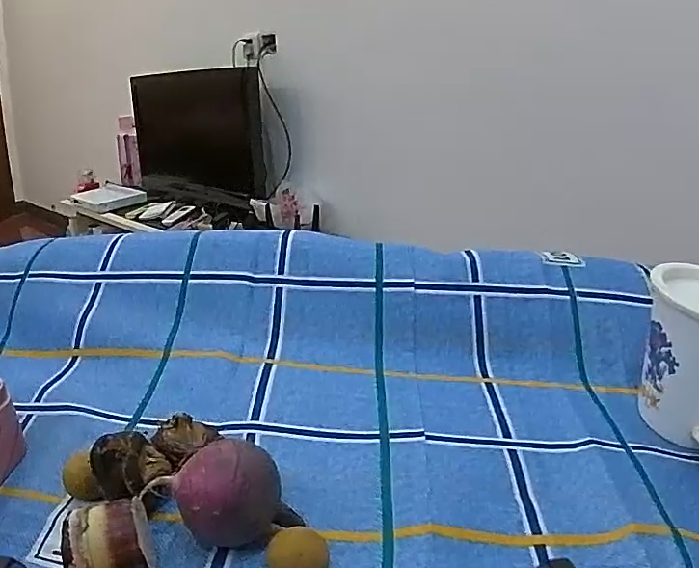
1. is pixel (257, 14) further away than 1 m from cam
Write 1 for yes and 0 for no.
1
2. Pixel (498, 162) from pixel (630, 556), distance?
1.307 m
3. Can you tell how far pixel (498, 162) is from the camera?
1.448 m
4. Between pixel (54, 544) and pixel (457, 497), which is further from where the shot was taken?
Pixel (457, 497)
